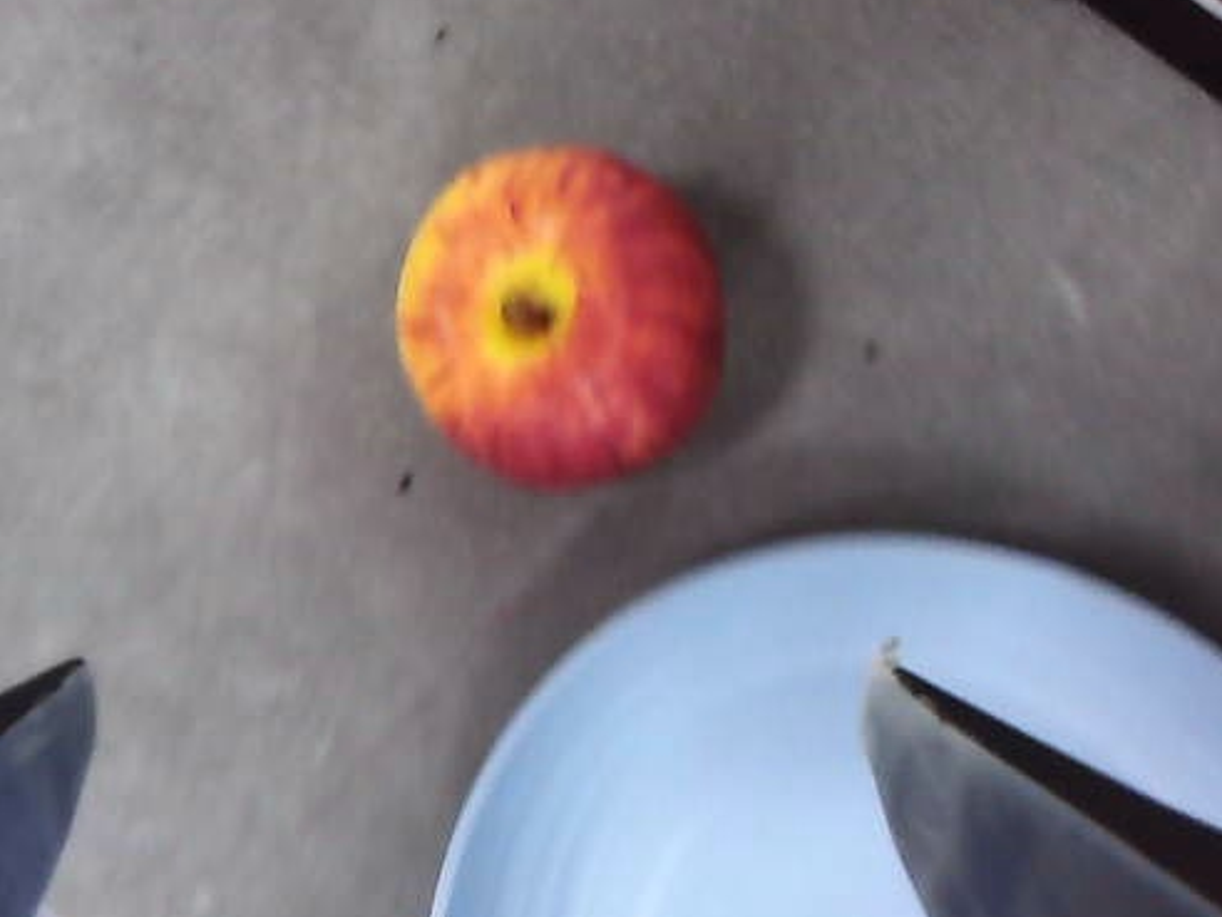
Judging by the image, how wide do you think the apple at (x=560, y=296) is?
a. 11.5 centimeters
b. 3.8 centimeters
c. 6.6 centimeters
c. 6.6 centimeters
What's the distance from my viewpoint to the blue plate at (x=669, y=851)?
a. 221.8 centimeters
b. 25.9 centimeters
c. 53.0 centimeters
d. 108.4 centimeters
b. 25.9 centimeters
